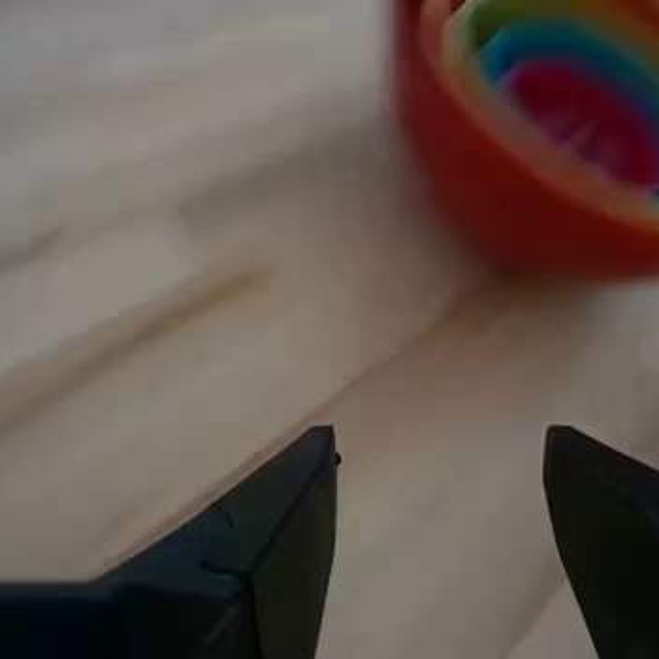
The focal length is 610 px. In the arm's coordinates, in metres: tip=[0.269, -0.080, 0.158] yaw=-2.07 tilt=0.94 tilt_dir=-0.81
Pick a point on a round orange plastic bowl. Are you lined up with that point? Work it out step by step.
Round orange plastic bowl: pixel (533, 225)
Where the gripper would land if lowered vertically: (257, 590)
Offset right in the picture ≈ 0.099 m
Offset up in the picture ≈ 0.160 m
Picture right, in the arm's axes = (cos(yaw), sin(yaw)) = (cos(-2.07), sin(-2.07)) = (-0.479, -0.878)
Picture up, in the arm's axes = (-sin(yaw), cos(yaw)) = (0.878, -0.479)
Move = offset right × picture right + offset up × picture up = 0.099 × (-0.479, -0.878) + 0.160 × (0.878, -0.479) = (0.093, -0.164) m
Goal = tip + move = (0.269, -0.080) + (0.093, -0.164) = (0.362, -0.244) m
Distance to move = √(0.093² + (-0.164)²) = 0.189 m
Lined up (within 0.02 m)? 0.189 ≥ 0.02, so no
